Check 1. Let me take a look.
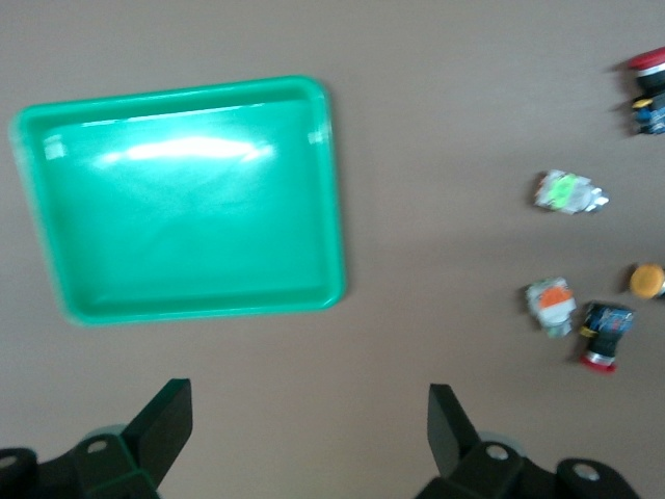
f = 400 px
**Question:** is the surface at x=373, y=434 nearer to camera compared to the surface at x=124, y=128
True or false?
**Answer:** false

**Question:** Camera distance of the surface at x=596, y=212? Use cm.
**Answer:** roughly 44.9 cm

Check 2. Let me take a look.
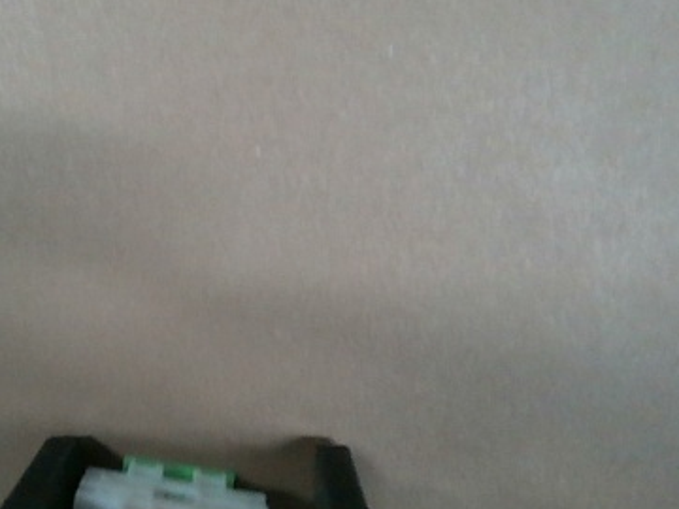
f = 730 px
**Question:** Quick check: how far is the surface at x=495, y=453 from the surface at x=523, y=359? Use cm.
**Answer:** roughly 2.1 cm

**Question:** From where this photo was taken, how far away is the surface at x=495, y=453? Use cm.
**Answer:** roughly 16.0 cm

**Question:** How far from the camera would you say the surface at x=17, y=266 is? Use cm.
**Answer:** roughly 13.8 cm

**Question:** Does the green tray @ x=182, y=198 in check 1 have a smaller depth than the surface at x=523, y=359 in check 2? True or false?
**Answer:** false

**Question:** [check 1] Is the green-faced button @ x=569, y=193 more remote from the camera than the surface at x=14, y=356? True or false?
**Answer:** false

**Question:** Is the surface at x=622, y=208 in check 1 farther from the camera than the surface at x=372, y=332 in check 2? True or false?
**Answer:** true

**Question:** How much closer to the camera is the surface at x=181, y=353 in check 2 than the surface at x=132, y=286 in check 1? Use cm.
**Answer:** 34.3 cm

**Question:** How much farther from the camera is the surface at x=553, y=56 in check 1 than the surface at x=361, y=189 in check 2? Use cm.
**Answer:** 26.1 cm

